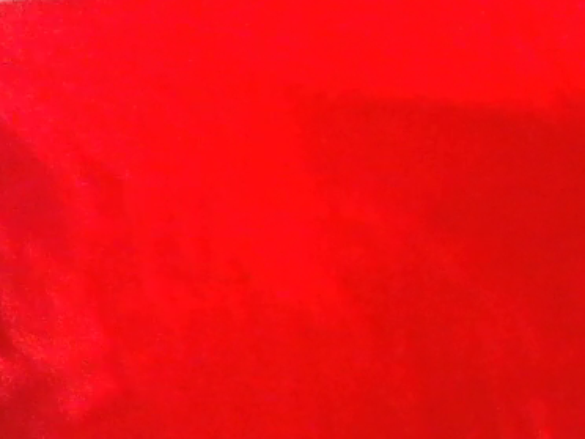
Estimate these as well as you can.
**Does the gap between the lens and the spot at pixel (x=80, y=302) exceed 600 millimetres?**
No

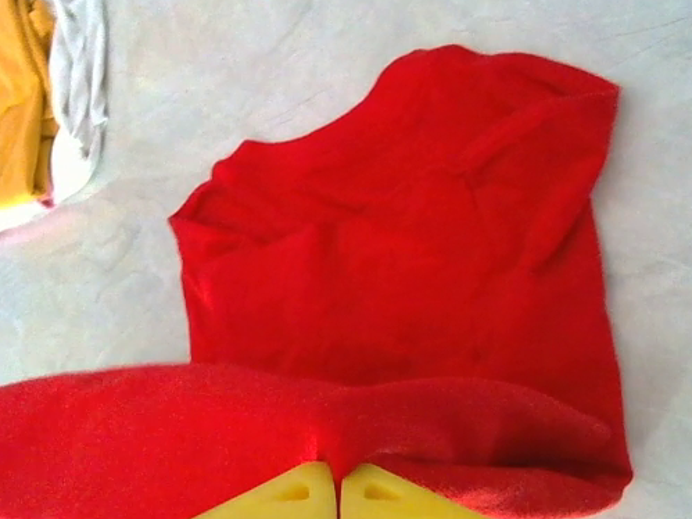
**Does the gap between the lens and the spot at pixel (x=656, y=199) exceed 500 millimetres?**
No

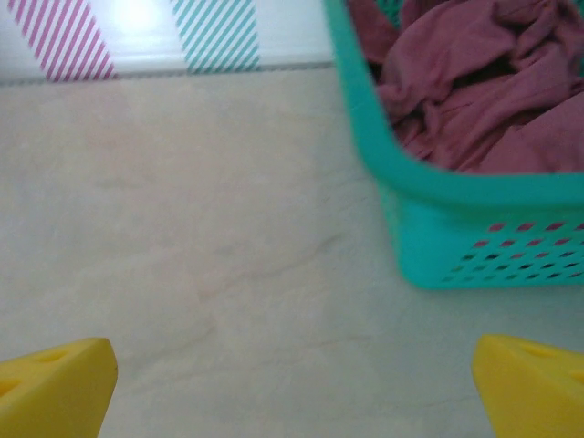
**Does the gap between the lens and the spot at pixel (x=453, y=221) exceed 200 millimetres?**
No

